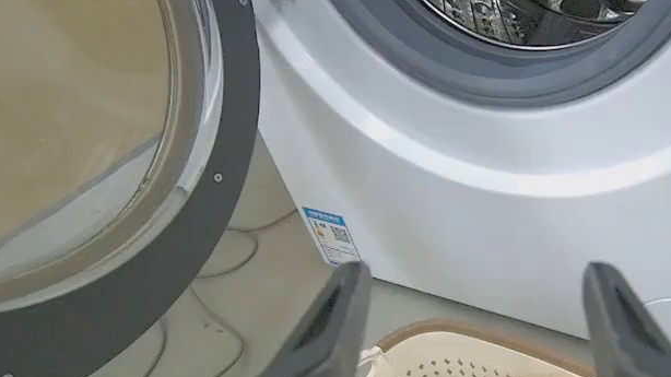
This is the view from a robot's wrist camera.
(1) camera to pixel column 462, row 51 distance pls
Give it in m. No need to be exact. Reply in plain English.
Solution: 0.48 m or so.
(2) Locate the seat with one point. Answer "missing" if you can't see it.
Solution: missing
(3) Point to the cream basket. Answer "missing" if you can't see it.
Solution: column 435, row 374
